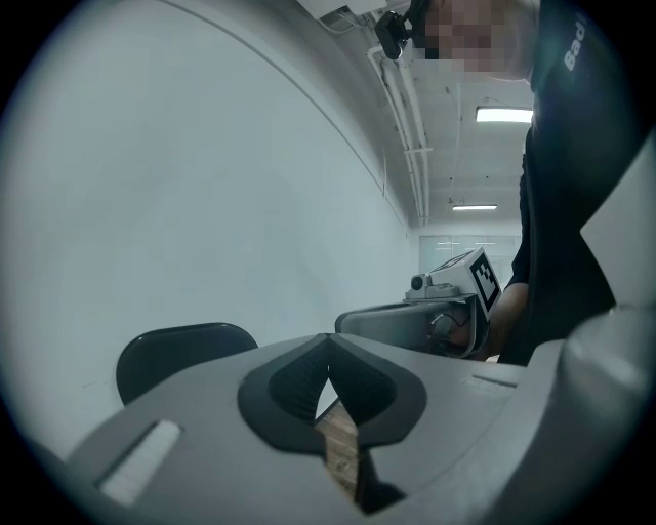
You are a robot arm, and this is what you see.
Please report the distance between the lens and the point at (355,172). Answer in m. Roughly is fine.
1.16 m.
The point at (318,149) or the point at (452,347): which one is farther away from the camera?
The point at (318,149).
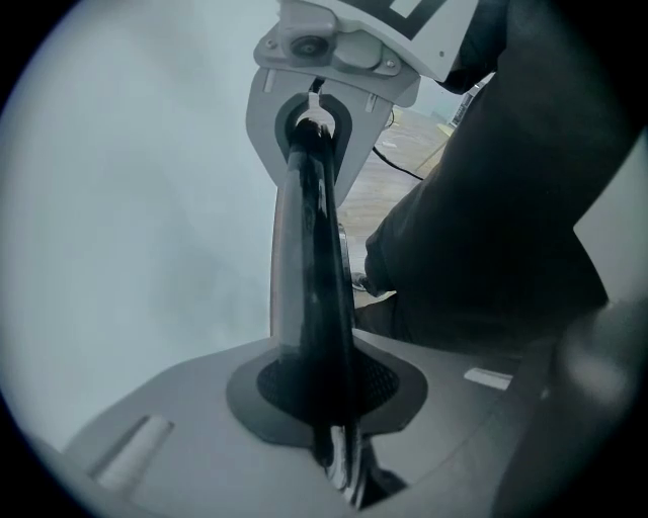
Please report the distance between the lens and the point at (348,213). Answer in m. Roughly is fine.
1.31 m.
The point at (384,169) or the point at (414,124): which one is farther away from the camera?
The point at (414,124).
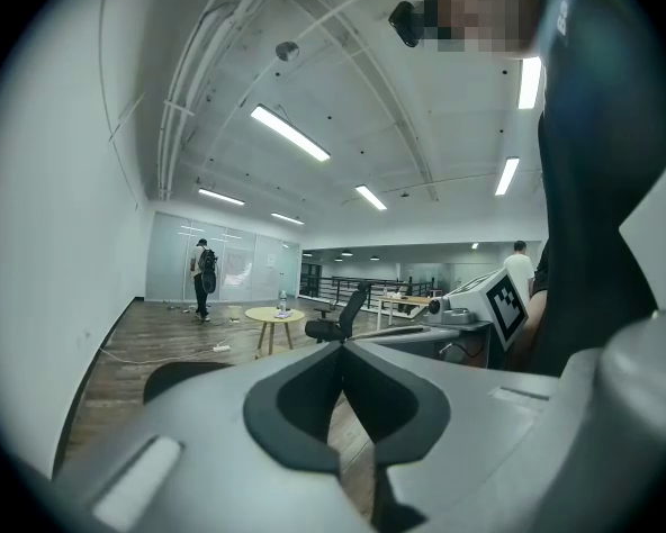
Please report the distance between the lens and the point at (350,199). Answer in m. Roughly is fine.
4.62 m.
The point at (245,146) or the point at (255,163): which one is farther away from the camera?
The point at (255,163).
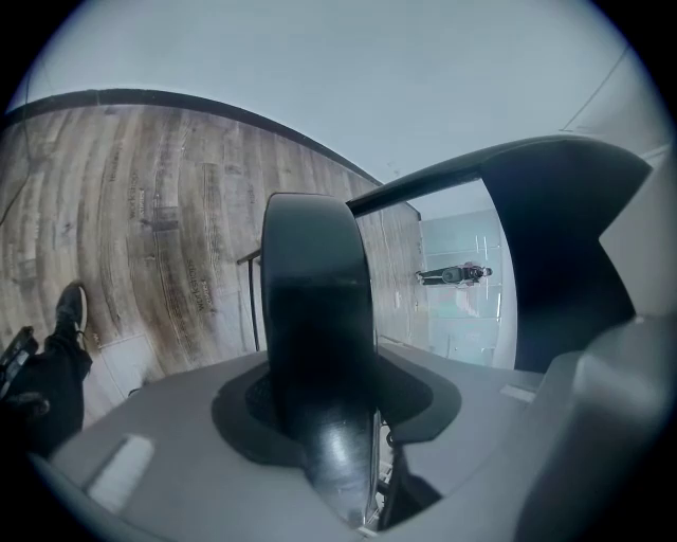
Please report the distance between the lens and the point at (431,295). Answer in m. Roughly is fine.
4.16 m.
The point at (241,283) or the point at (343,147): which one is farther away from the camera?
The point at (343,147).
